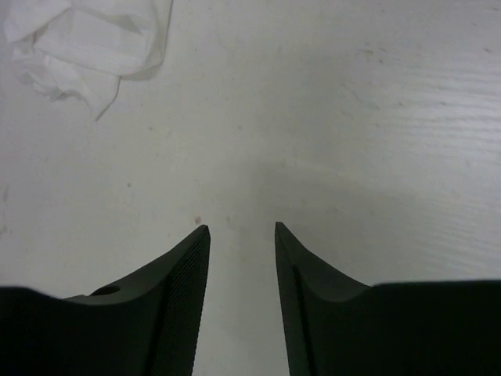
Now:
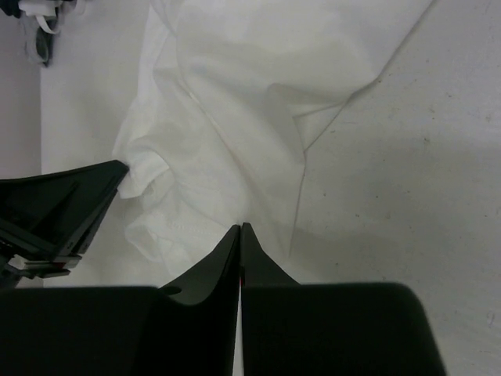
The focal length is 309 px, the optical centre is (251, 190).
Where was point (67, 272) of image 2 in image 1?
out of view
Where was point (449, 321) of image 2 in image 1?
[256, 52]
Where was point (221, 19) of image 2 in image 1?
out of view
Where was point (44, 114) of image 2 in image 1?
out of view
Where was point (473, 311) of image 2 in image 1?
[267, 40]
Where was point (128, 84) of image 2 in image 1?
out of view
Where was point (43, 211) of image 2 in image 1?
out of view
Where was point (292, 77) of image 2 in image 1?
out of view
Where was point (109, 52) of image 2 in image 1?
out of view
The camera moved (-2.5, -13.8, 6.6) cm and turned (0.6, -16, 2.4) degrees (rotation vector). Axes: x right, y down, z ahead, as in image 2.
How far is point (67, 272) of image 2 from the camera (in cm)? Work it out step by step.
Match in image 1: out of view, so can't triangulate
Depth ≈ 23.5 cm
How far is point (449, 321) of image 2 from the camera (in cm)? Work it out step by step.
Match in image 1: (256, 52)
Lens distortion: small
Corrected for the turn = (256, 52) rotated by (-0.6, 16, -2.4) degrees = (339, 48)
Parallax in y = 48 - 321 = -273 px
Pixels from centre = 48 - 190 = -142 px
Depth = (focal length * move down - pixels from centre * move ahead) / parallax = (309 * (-13.8) - (-142) * 6.6) / (-273) = (-4264.2 - (-937.2)) / (-273) = -3327 / (-273) = 12.2 cm
